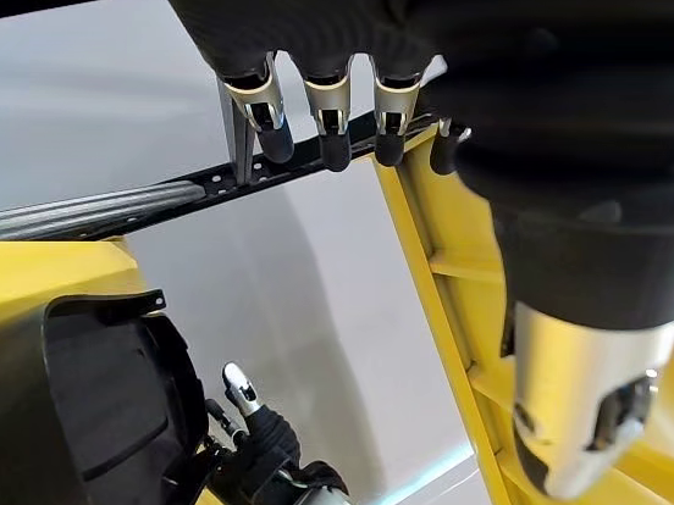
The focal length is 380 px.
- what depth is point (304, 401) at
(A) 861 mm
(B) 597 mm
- (A) 861 mm
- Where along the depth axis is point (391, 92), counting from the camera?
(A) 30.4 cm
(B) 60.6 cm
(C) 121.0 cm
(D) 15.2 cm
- (D) 15.2 cm
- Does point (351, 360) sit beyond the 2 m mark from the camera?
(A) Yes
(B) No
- (B) No
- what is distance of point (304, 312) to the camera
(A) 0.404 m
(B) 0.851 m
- (B) 0.851 m
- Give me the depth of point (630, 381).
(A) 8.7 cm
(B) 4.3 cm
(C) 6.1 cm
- (C) 6.1 cm
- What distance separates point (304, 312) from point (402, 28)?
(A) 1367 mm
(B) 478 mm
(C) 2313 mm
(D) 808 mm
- (D) 808 mm
